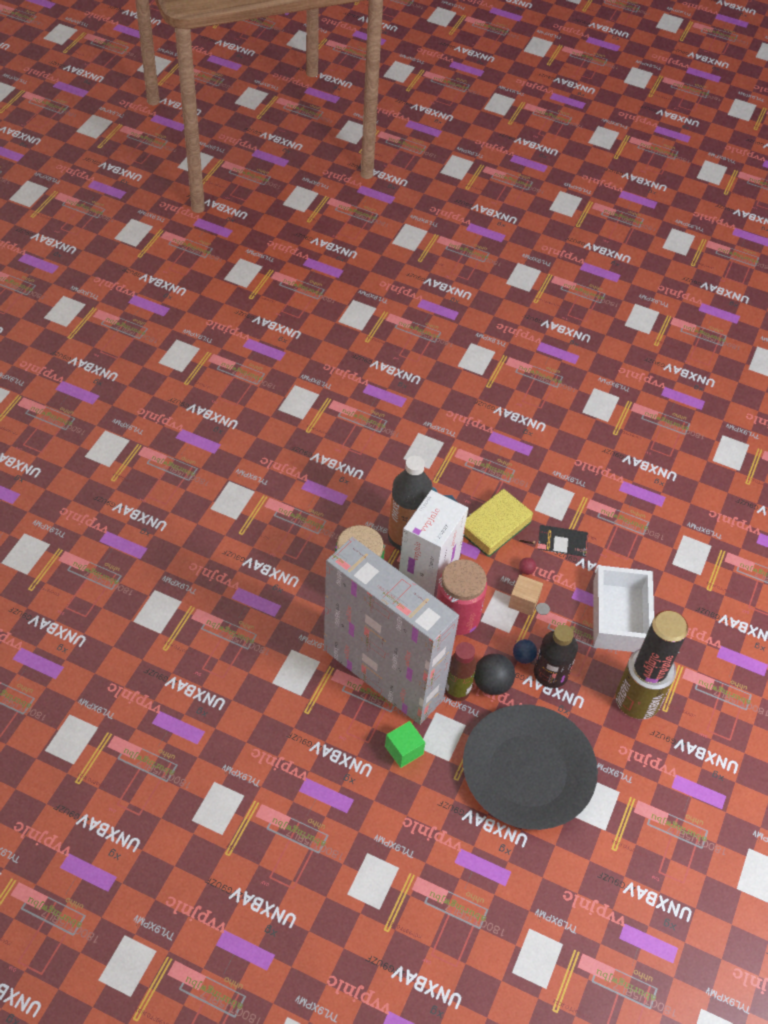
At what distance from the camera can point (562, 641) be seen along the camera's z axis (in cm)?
195.3

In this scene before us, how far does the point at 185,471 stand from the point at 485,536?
1.802 feet

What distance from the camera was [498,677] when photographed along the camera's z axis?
1985 millimetres

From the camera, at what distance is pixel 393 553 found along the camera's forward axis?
218.6 cm

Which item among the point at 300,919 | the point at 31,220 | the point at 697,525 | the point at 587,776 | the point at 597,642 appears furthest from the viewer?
the point at 31,220

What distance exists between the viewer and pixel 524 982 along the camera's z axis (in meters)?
1.77

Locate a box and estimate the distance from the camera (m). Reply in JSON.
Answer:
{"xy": [387, 629], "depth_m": 1.860}

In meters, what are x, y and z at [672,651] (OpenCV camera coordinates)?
(0.422, 0.204, 1.855)

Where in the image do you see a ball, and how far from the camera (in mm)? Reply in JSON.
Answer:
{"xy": [494, 674], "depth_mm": 1985}

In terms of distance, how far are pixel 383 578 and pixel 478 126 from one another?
1.45 m

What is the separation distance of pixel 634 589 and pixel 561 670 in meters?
0.25

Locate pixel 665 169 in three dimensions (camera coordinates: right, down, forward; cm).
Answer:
(63.0, -76.6, 283.4)

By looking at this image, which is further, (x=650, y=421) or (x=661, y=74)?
(x=661, y=74)

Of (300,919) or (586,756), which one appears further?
(586,756)

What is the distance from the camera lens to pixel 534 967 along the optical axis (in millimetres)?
1784

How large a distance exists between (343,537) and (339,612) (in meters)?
0.15

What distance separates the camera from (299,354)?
2.45 meters

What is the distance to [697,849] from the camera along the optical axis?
6.229 ft

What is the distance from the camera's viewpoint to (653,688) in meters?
1.94
